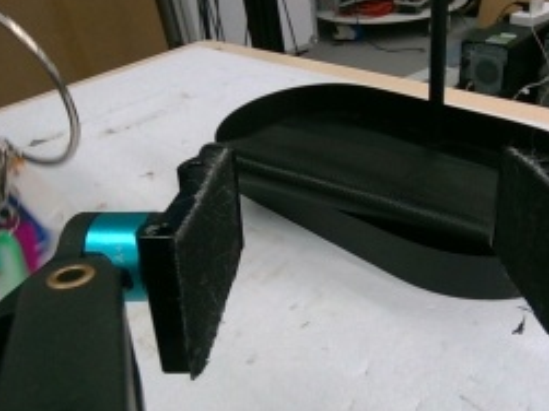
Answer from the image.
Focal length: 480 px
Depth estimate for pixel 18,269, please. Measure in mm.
Estimated at 311 mm.
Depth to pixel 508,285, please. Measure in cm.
Looks like 22.6 cm.
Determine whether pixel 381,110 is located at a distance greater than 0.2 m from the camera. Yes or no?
Yes.
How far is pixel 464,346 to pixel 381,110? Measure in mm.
That's roughly 248 mm.
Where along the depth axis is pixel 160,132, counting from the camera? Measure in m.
Roughly 0.484 m from the viewpoint.
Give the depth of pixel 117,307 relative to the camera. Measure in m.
0.068 m.
